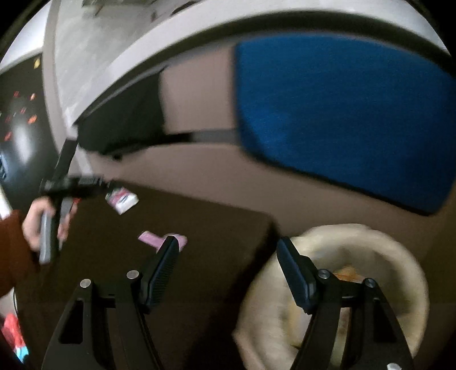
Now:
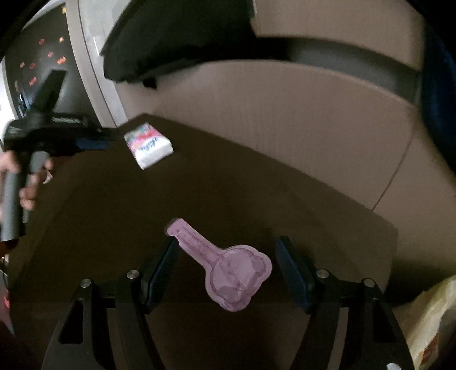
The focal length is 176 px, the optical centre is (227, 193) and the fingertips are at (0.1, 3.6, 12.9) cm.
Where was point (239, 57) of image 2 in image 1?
[166, 143]
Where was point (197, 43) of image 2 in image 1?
[144, 137]
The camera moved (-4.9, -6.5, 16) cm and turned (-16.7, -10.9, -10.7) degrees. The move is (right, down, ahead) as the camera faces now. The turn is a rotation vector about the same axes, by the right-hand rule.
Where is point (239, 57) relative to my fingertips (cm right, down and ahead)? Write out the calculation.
Same point in image 1: (166, 143)
Lens distortion: too large to triangulate
Depth ≈ 15.2 cm
Right of the camera ≈ 1.4 cm
Down from the camera ≈ -15.0 cm
From the fingertips = (right, down, depth) − fingertips = (1.4, -15.0, 15.2) − (0.1, 3.6, 12.9) = (1.3, -18.6, 2.3) cm
Is that point where the fingertips would close? no
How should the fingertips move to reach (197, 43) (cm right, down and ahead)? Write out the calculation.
Same point in image 1: (144, 137)
Lens distortion: too large to triangulate
Depth ≈ 14.5 cm
Right of the camera ≈ -3.3 cm
Down from the camera ≈ -17.2 cm
From the fingertips = (right, down, depth) − fingertips = (-3.3, -17.2, 14.5) − (0.1, 3.6, 12.9) = (-3.4, -20.8, 1.6) cm
Is that point where the fingertips would close? no
